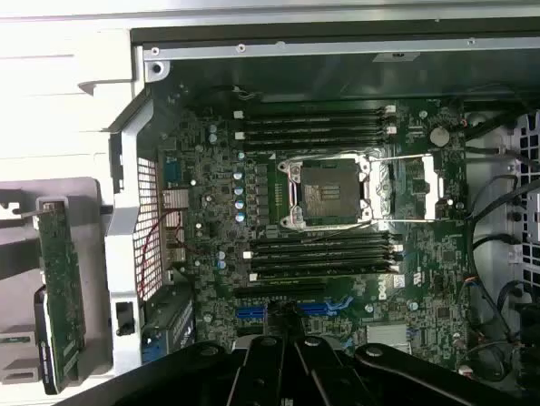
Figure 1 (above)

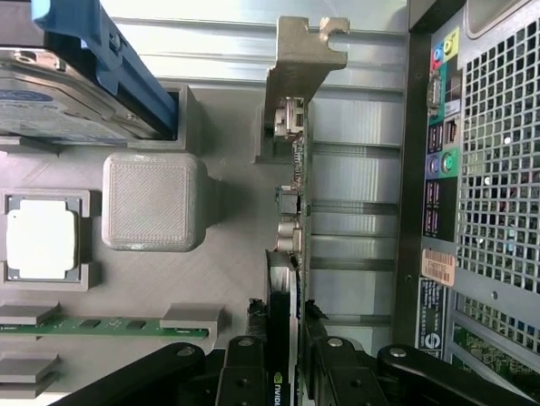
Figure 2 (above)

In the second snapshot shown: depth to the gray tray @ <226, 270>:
245 millimetres
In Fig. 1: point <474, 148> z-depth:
378 millimetres
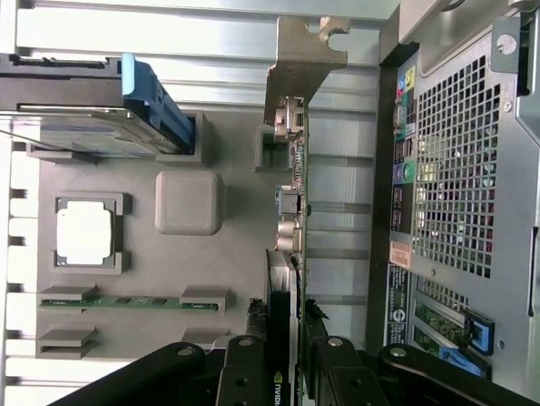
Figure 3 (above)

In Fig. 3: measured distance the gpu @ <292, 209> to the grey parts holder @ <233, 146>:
158 millimetres
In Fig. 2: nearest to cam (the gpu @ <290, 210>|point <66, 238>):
the gpu @ <290, 210>
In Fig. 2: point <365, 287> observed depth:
253 millimetres
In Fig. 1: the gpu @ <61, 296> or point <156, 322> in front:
point <156, 322>
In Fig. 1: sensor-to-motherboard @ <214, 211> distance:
357 millimetres
